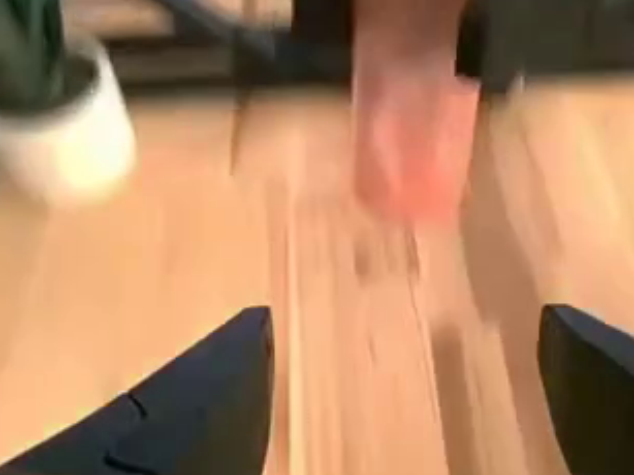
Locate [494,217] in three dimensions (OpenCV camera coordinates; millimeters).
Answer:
(127, -14, 471)

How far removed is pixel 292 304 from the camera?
0.44 meters

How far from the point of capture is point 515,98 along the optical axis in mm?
540

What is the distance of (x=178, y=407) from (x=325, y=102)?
49.4cm

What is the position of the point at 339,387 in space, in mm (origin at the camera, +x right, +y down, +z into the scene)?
(14, 89, 403)

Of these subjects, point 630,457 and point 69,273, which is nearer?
point 630,457

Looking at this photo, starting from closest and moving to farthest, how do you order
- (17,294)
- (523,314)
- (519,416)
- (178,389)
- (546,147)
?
(178,389)
(519,416)
(523,314)
(17,294)
(546,147)

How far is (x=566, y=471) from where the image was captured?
0.37 m

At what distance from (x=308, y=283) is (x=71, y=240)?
0.17m

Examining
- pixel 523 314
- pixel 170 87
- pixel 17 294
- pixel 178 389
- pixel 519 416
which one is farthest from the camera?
pixel 170 87

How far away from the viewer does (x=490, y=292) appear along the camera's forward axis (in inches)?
17.12

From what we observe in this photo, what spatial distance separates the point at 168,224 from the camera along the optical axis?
48.3 cm

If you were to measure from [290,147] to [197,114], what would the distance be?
0.09 metres

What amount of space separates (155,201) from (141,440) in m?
0.45

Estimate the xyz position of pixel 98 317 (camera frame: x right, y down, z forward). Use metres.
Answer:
(-0.141, 0.051, 0.441)

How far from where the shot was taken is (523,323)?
0.42 metres

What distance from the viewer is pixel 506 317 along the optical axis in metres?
0.42

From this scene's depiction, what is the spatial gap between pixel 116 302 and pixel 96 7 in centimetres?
32.1

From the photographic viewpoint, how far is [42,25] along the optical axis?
0.41 meters

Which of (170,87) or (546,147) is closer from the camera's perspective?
(546,147)

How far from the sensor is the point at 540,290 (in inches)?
17.07

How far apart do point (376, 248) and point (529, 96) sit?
0.657 ft
